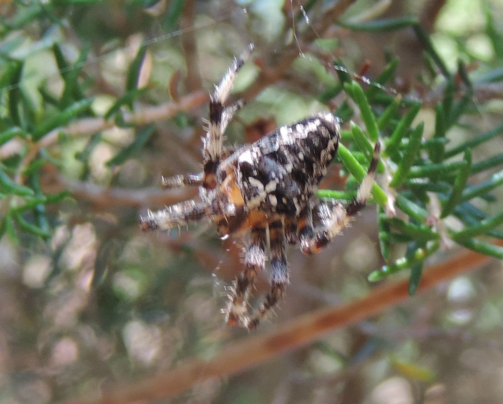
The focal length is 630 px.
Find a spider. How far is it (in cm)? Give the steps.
Location: (263, 196)
Edge pixels: (243, 325), (251, 43)
Size in the image = √((251 − 243)² + (325 − 43)²) = 282 px
Actual size ≈ 2.8 cm
Depth = focal length × actual size / size in the image = 630 × 2.8 / 282 = 6.3 cm
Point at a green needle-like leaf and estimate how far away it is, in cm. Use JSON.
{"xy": [382, 24], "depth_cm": 5.6}
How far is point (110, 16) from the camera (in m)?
0.068
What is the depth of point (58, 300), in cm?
8.2
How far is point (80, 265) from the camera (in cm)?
7.8
